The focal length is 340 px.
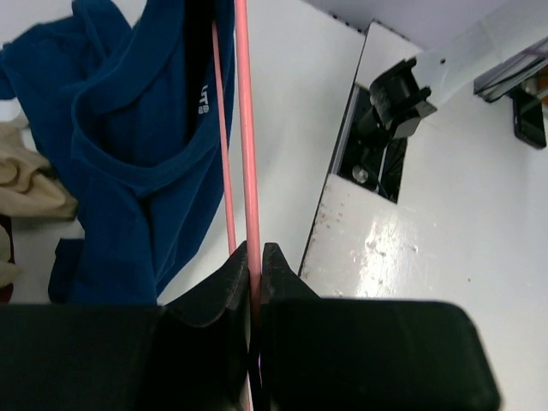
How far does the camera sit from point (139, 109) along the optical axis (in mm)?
241

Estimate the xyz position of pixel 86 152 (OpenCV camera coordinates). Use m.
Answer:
(-0.133, -0.042, 0.240)

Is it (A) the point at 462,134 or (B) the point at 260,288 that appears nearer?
(B) the point at 260,288

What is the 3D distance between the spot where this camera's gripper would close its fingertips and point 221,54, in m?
0.141

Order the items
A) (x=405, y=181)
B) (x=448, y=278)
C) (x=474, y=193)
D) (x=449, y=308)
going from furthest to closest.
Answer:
(x=474, y=193)
(x=405, y=181)
(x=448, y=278)
(x=449, y=308)

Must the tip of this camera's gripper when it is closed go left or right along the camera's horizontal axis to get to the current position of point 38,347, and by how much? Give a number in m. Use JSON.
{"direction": "left", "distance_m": 0.016}

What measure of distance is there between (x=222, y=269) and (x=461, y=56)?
42.8 cm

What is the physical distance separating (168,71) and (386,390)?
0.790 feet

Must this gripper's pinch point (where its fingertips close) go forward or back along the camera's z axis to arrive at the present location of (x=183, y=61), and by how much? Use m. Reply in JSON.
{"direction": "forward", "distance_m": 0.072}

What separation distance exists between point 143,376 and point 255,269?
75 mm

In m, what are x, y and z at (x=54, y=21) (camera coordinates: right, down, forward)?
(-0.301, -0.263, 0.461)

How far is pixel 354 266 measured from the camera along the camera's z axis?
19.18 inches

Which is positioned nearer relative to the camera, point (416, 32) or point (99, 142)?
point (99, 142)

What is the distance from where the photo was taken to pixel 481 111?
27.77 inches

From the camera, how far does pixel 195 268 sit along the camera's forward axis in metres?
0.418

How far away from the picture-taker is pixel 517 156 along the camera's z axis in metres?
0.693

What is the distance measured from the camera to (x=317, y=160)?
1.742 ft

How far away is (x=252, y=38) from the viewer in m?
0.574

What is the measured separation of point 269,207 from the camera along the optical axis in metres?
0.477

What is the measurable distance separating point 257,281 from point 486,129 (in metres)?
0.763

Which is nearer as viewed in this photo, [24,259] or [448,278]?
[24,259]

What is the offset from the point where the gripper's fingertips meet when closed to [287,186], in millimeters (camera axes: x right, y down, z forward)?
(30, -53, 349)

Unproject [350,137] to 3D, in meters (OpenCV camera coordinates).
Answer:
(0.135, -0.123, 0.564)

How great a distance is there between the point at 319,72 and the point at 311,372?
0.632 metres

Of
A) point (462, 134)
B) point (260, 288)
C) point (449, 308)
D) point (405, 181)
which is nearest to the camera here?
point (449, 308)

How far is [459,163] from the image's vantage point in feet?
2.069

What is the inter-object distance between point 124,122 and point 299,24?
497 mm
